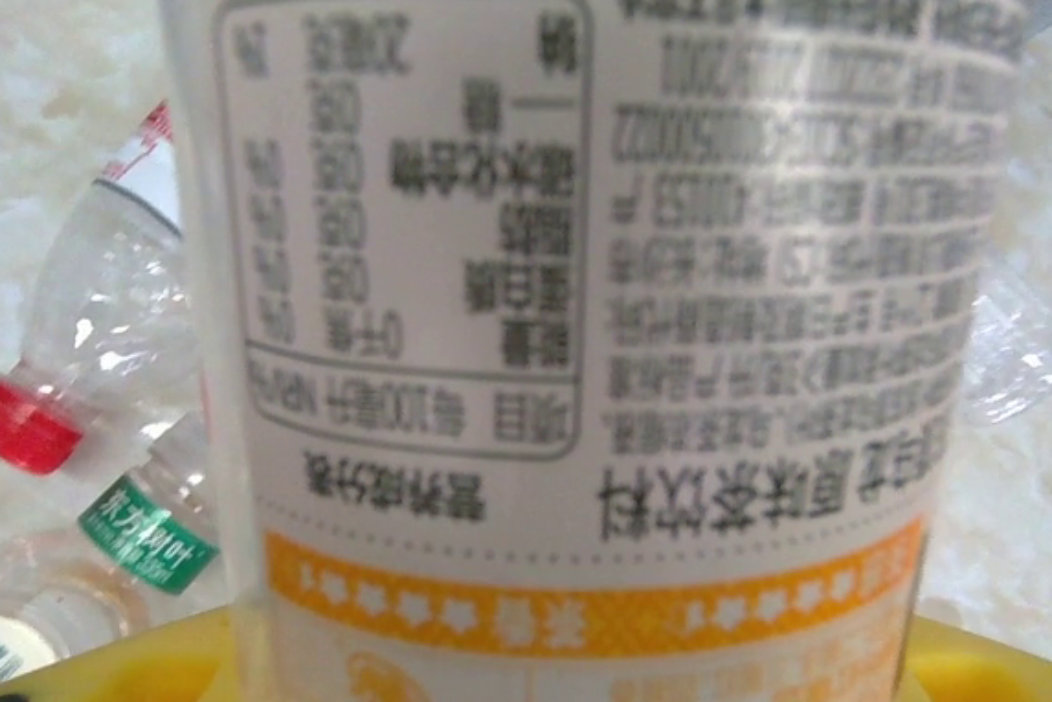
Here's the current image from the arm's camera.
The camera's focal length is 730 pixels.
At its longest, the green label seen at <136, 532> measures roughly 0.04 meters.
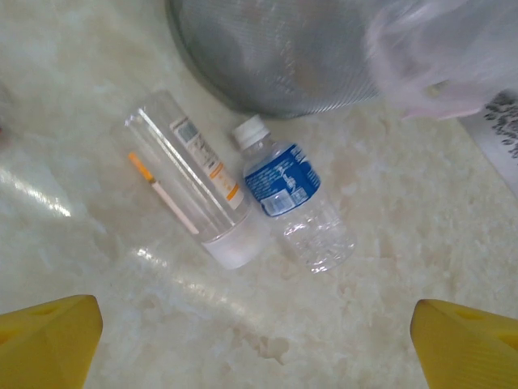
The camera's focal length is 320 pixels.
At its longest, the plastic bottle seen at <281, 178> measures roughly 0.16 meters.
